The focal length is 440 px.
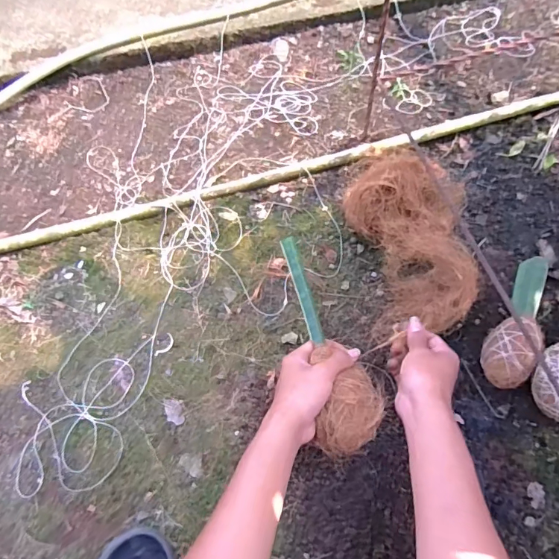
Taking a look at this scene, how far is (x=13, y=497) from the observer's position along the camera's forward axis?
1.946 ft

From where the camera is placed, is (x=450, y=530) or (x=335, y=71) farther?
(x=335, y=71)

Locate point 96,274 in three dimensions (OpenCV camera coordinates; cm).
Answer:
(-30.7, -0.8, 74.3)

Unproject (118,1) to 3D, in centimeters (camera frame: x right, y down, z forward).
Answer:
(-37.3, -64.5, 103.0)

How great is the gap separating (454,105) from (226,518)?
0.868m

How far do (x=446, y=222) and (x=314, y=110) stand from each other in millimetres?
393

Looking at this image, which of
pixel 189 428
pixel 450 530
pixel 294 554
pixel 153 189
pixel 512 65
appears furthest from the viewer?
pixel 512 65

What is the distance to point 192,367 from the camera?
66.2 centimetres

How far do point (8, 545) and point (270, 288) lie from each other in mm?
492

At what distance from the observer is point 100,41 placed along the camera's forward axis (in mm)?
964

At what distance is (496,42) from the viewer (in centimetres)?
98.7

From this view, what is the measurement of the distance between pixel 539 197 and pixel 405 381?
0.540m

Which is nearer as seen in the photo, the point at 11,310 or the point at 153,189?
the point at 11,310

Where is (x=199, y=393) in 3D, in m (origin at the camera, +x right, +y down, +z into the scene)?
(-0.117, 0.166, 0.648)

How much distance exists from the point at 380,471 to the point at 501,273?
0.389 m

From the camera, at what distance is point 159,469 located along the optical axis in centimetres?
60.0

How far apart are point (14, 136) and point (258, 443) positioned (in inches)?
32.82

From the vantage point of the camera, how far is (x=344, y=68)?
0.965 meters

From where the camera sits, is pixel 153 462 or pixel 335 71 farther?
pixel 335 71

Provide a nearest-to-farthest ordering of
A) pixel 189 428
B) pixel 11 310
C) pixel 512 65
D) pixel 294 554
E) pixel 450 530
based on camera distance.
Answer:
pixel 450 530
pixel 294 554
pixel 189 428
pixel 11 310
pixel 512 65

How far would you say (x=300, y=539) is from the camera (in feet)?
1.853

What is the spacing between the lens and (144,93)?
94.2cm

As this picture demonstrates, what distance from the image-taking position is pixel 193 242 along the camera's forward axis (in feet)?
2.490
